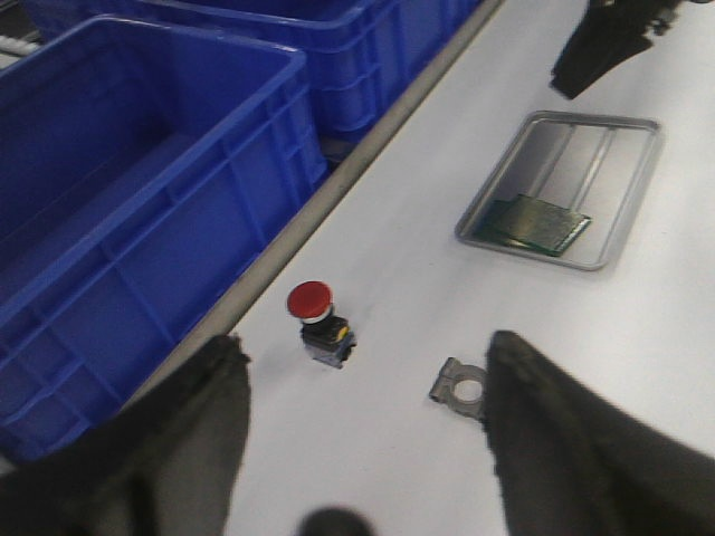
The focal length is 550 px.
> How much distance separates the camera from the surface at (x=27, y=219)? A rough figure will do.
610 millimetres
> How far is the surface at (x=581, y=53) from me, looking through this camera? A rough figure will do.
401 millimetres
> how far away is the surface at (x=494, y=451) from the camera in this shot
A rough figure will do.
112 millimetres
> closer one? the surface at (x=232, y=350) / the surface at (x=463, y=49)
the surface at (x=232, y=350)
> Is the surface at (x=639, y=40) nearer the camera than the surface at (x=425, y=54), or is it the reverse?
the surface at (x=639, y=40)
